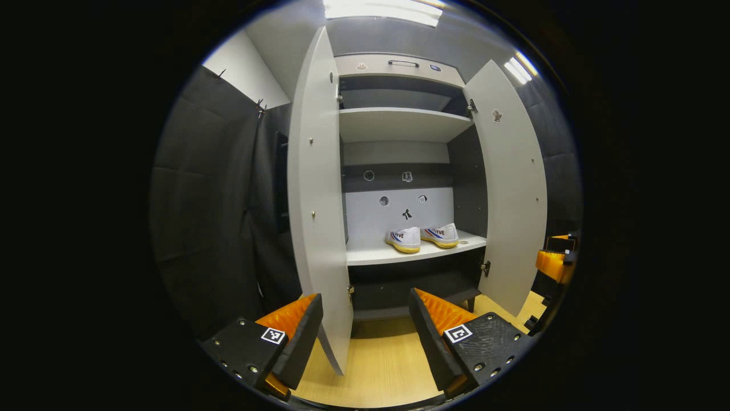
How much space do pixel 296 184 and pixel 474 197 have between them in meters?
0.646

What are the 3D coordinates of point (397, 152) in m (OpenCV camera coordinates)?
(0.150, -0.271, 0.742)

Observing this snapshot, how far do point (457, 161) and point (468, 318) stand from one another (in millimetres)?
760

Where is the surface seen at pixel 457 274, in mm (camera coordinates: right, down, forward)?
(404, 323, 660)

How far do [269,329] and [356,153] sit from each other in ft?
2.398

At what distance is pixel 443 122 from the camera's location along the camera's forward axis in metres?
0.528

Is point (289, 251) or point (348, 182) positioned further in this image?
point (289, 251)

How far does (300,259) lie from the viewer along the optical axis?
0.589 ft

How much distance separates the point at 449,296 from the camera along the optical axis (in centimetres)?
52.9

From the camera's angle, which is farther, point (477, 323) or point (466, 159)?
point (466, 159)

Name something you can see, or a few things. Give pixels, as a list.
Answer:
- shoe cabinet (400, 123)

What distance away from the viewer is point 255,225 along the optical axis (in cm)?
109.3

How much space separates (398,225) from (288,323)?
69.2cm

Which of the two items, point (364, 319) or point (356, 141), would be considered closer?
point (364, 319)

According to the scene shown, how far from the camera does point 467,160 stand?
0.607m

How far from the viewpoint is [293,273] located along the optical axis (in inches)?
44.33

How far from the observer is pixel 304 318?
0.104 meters

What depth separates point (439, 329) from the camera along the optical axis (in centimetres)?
8.3
